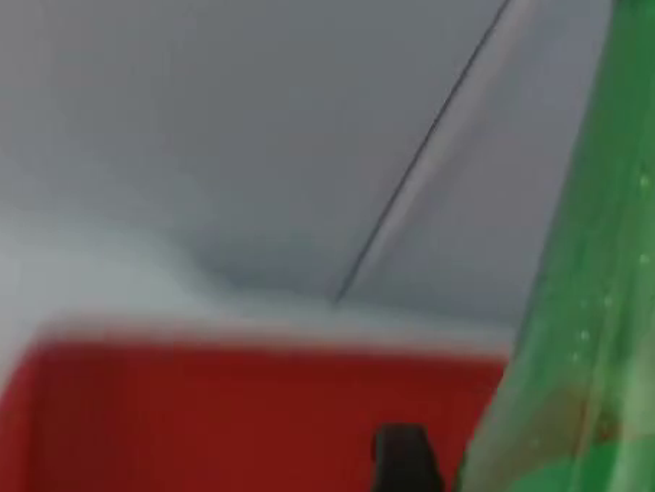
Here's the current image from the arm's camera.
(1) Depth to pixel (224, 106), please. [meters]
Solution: approximately 0.465 meters
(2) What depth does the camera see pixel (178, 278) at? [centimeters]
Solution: approximately 52.5 centimeters
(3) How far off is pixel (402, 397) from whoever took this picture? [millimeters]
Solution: approximately 529 millimeters
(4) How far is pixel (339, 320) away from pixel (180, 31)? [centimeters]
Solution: approximately 21.6 centimeters
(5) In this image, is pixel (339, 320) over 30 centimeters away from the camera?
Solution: yes
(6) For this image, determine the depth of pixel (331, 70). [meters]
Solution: approximately 0.457 meters
